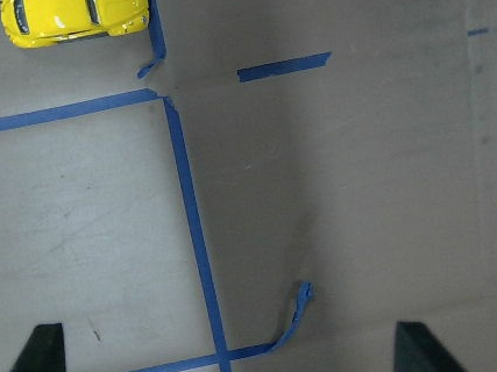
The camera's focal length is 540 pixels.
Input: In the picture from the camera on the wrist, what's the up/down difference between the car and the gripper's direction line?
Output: 0.119 meters up
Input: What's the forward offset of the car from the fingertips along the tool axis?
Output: Approximately 0.229 meters
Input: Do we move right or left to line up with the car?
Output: Left
